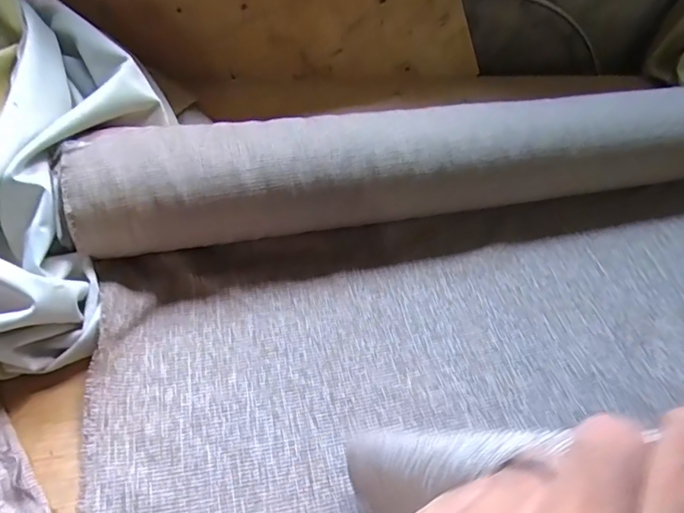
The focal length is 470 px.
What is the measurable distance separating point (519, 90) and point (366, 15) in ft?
1.380

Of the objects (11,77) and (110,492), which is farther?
(11,77)

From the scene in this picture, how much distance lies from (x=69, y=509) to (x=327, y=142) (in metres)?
0.591

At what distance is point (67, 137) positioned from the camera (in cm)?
71.0

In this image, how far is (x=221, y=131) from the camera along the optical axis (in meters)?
0.765

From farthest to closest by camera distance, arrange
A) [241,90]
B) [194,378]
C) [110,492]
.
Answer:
[241,90] > [194,378] > [110,492]

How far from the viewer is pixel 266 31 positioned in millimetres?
1116

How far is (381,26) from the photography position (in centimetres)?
112.2

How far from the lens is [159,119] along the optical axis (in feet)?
2.673

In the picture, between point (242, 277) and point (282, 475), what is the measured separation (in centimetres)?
31.7

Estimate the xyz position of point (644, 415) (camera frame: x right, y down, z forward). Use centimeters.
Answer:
(44.5, 23.4, 66.2)

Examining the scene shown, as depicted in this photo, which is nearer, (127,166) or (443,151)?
(127,166)

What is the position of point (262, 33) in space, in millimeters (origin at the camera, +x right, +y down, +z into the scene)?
(-180, -513, 1118)

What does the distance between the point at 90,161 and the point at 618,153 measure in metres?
0.912

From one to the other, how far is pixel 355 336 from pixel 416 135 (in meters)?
0.342

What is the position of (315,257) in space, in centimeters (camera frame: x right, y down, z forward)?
(-4.4, 0.2, 83.2)

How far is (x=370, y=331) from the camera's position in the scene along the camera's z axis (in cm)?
74.3

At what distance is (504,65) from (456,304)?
83.5 cm

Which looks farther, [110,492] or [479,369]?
[479,369]

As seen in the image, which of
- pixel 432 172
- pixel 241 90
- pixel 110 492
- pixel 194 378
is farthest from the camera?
pixel 241 90

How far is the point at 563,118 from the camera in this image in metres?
0.872

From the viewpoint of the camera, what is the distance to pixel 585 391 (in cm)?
68.0

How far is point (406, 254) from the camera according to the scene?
0.857m
